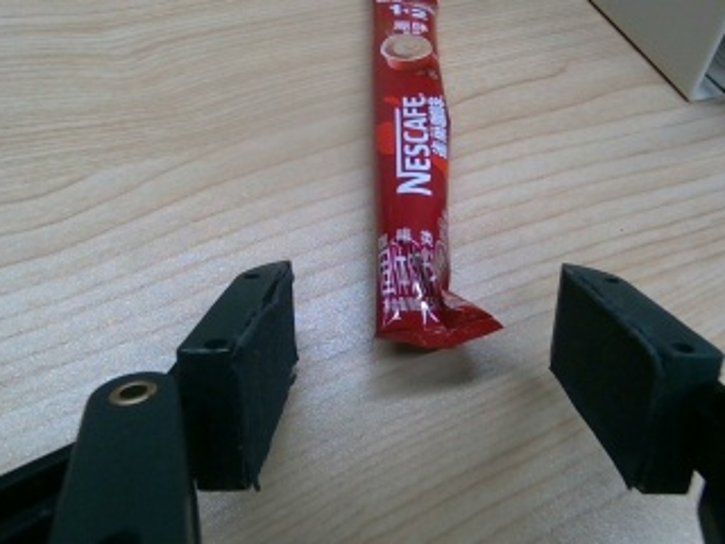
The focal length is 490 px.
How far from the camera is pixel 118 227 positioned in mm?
124

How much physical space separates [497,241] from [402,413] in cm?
5.4

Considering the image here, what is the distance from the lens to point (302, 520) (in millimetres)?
94

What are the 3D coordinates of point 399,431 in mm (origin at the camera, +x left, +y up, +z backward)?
(-8, -34, -104)

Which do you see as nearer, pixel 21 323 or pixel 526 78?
pixel 21 323

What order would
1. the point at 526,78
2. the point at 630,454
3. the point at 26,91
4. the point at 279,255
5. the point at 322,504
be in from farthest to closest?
the point at 526,78
the point at 26,91
the point at 279,255
the point at 322,504
the point at 630,454

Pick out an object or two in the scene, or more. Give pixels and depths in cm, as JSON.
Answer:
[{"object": "red stick sachet", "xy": [413, 171], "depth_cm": 11.8}]

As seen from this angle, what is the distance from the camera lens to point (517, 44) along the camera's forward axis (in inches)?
7.03

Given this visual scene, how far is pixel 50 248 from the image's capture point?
120 mm

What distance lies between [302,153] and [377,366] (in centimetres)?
6.7

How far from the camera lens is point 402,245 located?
110 millimetres

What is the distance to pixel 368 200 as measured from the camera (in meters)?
0.135

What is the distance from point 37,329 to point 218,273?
0.131 ft

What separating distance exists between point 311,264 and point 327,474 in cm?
5.0

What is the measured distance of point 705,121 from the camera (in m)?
0.164

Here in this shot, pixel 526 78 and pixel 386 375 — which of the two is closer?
pixel 386 375

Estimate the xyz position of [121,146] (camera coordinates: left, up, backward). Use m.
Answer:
(0.067, 0.035, -0.138)

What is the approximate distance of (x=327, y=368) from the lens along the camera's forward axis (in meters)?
0.110
